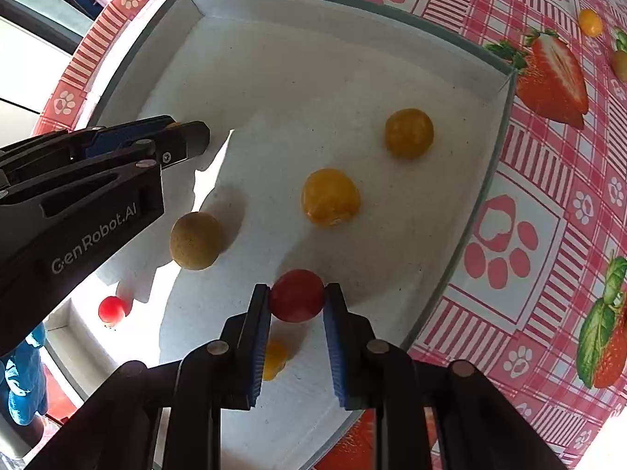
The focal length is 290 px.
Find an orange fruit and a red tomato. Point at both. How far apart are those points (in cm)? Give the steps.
Orange fruit: at (331, 199), depth ≈ 11.1 cm
Red tomato: at (298, 293), depth ≈ 11.0 cm
Gap in the image plane ≈ 3.9 cm
Depth gap = 11.1 − 11.0 = 0.1 cm
Total distance = √(gap in the image plane² + depth gap²) = √(3.9² + 0.1²) = 3.9 cm
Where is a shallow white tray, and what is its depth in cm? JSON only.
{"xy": [295, 79], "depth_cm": 14.1}
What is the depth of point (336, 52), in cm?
13.6
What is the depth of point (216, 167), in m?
0.147
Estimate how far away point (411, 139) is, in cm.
11.1
